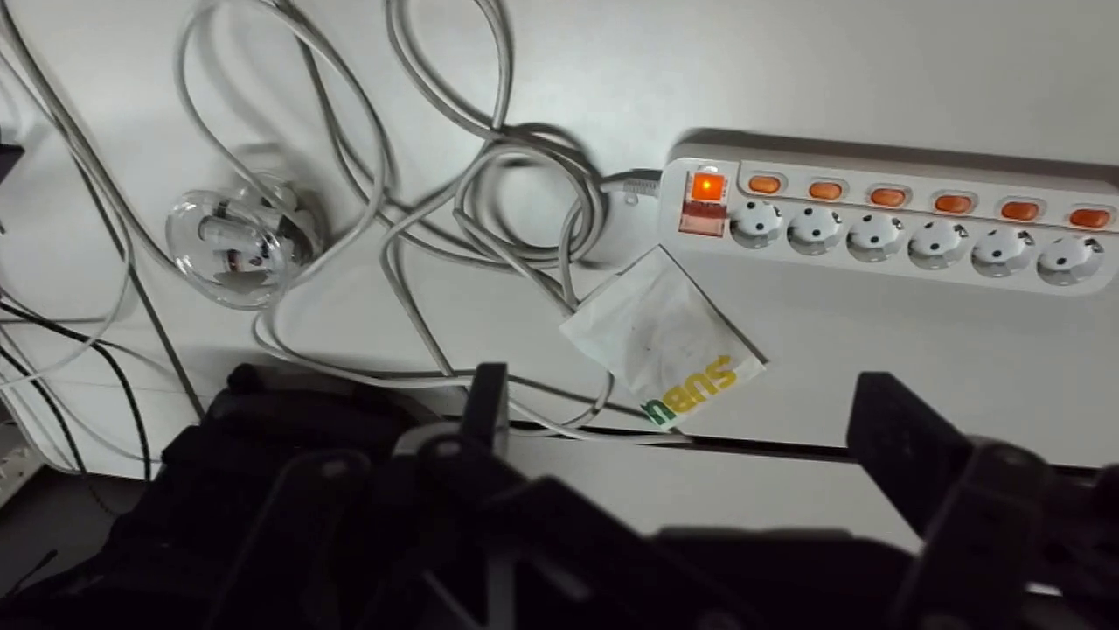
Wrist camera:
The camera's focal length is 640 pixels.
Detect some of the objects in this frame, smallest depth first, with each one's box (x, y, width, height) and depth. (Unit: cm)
1. white power strip: [659, 143, 460, 153], 44.3 cm
2. white paper napkin packet: [560, 247, 204, 183], 58.7 cm
3. white cable: [174, 0, 513, 444], 59.0 cm
4. white cable: [0, 0, 181, 277], 61.0 cm
5. white power strip: [0, 444, 45, 64], 94.6 cm

